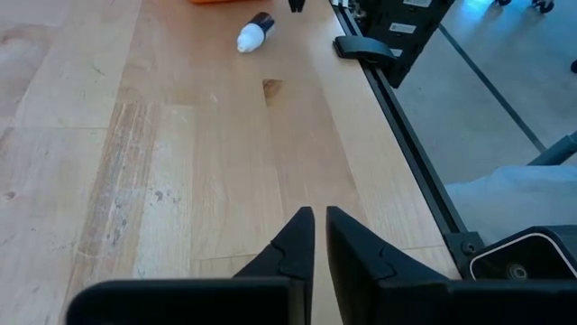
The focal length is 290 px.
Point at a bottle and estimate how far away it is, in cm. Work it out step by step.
Position in the image: (255, 32)
Edges: (246, 25), (262, 41)
Size in pixels = sqrt((262 - 246)^2 + (41 - 25)^2) = 23 px
True size ≈ 1.7 cm
Distance from the camera = focal length * true size / size in pixels = 290 * 1.7 / 23 = 21.4 cm
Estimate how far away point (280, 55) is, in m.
0.244
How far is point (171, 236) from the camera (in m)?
0.137
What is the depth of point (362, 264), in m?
0.066
